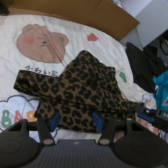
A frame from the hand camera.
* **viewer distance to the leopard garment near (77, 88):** 23 centimetres
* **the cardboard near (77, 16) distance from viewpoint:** 44 centimetres
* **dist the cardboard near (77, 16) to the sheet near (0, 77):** 49 centimetres
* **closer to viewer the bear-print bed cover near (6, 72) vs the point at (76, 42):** the bear-print bed cover near (6, 72)
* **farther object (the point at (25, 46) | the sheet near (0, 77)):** the point at (25, 46)
